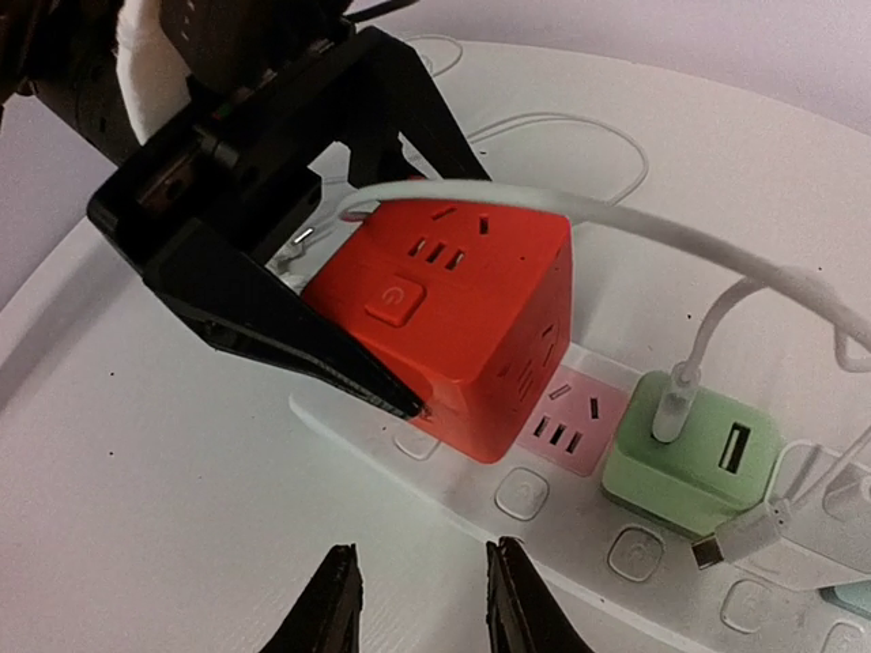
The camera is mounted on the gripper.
**Question:** To grab the red cube-shaped plug located at (452, 289) from the side while staying clear of the socket located at (697, 482), approach from its right or left side, camera's view? Format: JSON
**Answer:** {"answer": "left"}

**Question:** With pixel rows counted downward from the top edge, which has the smaller row number, the red cube-shaped plug located at (452, 289) or the socket located at (697, 482)? Format: JSON
**Answer:** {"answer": "the red cube-shaped plug"}

**Question:** When handing tools across in bottom-to-top image order, which of the red cube-shaped plug located at (452, 289) or the pink outlet located at (569, 429) passes over last? Format: JSON
**Answer:** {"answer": "the red cube-shaped plug"}

**Question:** If a sheet were pulled sideways across the picture so it covered the red cube-shaped plug located at (452, 289) before the socket located at (697, 482), which side would it come from, right or left? Format: JSON
**Answer:** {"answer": "left"}

